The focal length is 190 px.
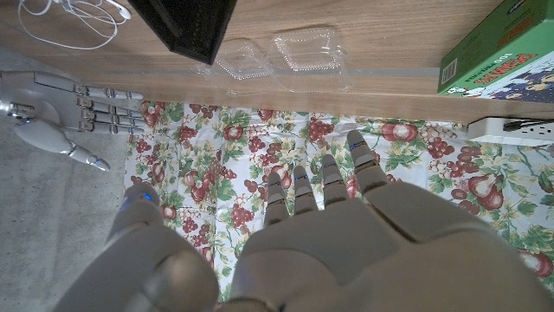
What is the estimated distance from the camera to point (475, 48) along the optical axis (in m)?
0.241

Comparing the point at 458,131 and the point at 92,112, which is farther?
the point at 458,131

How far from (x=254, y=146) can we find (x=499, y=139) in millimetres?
688

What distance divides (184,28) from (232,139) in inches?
23.78

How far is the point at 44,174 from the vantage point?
695 mm

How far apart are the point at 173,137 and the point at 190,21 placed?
2.615ft

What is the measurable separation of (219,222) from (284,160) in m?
0.332

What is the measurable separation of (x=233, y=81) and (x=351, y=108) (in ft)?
1.180

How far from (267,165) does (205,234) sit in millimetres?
370

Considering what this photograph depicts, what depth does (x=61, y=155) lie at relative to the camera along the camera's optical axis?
73.0 cm

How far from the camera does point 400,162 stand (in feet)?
1.937

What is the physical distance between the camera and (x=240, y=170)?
0.744m

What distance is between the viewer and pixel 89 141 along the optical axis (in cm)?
80.0

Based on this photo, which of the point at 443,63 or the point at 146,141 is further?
the point at 146,141

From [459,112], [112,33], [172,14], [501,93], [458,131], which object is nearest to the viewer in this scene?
[172,14]

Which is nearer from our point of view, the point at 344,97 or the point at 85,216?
the point at 344,97

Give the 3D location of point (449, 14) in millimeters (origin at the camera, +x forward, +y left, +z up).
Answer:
(234, -213, 165)

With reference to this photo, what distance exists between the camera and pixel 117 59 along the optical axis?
0.523m

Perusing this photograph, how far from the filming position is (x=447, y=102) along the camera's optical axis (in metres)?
0.452

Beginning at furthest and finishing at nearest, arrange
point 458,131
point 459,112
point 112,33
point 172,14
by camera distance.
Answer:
point 458,131 → point 459,112 → point 112,33 → point 172,14

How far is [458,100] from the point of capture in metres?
0.431

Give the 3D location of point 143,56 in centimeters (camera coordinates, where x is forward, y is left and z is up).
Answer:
(48.0, 32.6, 24.2)

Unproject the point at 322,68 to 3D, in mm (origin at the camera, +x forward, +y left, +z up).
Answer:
(374, -94, 167)
